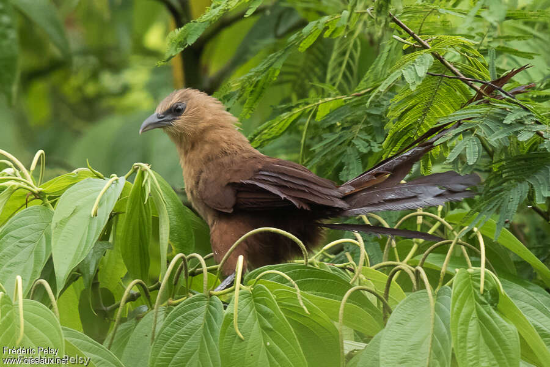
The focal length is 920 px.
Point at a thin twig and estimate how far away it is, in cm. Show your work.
Location: (437, 55)
Edges: (389, 13), (487, 95)
Apparent size = sqrt((487 - 389)^2 + (95 - 13)^2) = 128 px
Actual size: about 13.1 cm
Distance from the camera = focal length * actual size / apparent size = 920 * 13.1 / 128 = 94.2 cm
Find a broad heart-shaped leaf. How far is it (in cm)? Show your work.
Location: (326, 294)
Edges: (257, 268), (383, 323)
Apparent size = sqrt((383 - 257)^2 + (323 - 268)^2) = 137 px
Actual size: about 12.5 cm
Distance from the camera = focal length * actual size / apparent size = 920 * 12.5 / 137 = 83.9 cm
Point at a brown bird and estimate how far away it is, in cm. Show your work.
Location: (281, 184)
Edges: (139, 130), (469, 196)
Apparent size = sqrt((469 - 139)^2 + (196 - 130)^2) = 337 px
Actual size: about 41.9 cm
Distance from the camera = focal length * actual size / apparent size = 920 * 41.9 / 337 = 114.4 cm
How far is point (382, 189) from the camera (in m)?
1.000
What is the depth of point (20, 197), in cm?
93.4
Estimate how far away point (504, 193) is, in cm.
88.5
